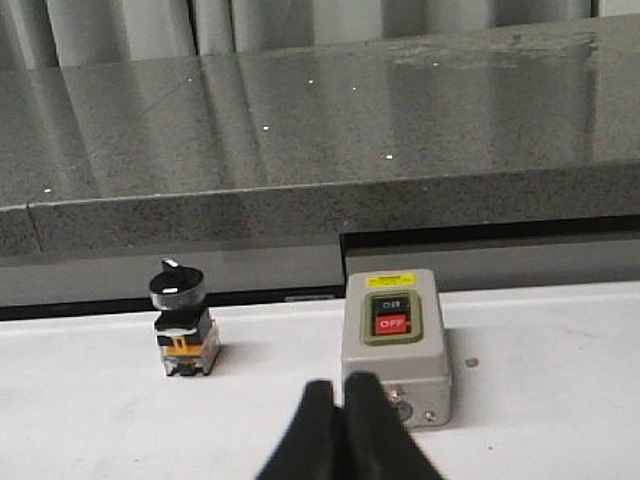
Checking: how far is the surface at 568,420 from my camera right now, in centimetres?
~38.6cm.
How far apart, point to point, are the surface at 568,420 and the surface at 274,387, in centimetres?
~17.4cm.
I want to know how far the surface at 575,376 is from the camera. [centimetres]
~41.9cm.
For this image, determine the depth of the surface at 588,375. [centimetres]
~41.8cm.
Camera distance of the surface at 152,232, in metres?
~0.516m.
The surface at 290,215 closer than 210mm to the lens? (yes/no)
No.
